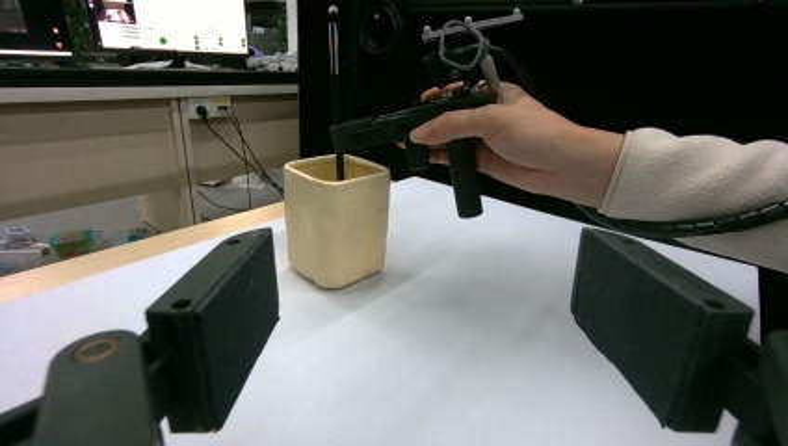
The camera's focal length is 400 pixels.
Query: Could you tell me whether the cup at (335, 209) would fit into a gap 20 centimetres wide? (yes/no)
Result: yes
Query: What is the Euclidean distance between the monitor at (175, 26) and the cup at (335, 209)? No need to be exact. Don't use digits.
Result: one hundred seventy-nine centimetres
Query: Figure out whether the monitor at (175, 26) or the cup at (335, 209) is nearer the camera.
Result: the cup
